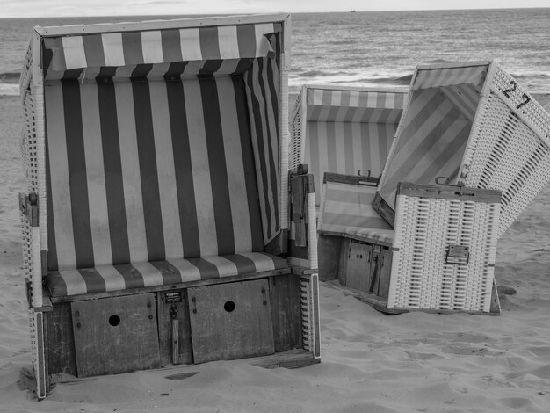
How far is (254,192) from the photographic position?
4465 mm

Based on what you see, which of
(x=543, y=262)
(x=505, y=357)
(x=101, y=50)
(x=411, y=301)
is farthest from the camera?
(x=543, y=262)

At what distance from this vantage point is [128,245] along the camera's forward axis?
4.28 meters

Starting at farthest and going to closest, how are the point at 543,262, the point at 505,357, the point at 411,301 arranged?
the point at 543,262, the point at 411,301, the point at 505,357

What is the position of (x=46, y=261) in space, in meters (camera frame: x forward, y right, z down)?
(3.76, -1.08, 0.26)

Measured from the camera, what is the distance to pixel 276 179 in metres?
4.14

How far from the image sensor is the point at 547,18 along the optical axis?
260ft

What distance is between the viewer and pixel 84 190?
423 centimetres

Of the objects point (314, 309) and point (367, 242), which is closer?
point (314, 309)

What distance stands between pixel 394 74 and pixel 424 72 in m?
27.3

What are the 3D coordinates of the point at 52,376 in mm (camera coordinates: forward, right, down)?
(3699, -1037, 792)

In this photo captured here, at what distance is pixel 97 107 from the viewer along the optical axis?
429 centimetres

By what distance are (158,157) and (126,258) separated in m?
0.58

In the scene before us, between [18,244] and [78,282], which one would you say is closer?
[78,282]

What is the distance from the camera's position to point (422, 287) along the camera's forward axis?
196 inches

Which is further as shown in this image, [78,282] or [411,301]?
[411,301]

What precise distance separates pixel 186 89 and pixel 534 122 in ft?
8.04

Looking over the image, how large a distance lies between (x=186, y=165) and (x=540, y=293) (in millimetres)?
2763

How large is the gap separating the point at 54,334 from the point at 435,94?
3923 mm

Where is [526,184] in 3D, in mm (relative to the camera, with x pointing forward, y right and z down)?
(5504, 1744, -155)

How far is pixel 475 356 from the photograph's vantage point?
4.19m

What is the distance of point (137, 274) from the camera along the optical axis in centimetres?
382

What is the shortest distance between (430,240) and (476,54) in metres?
42.1
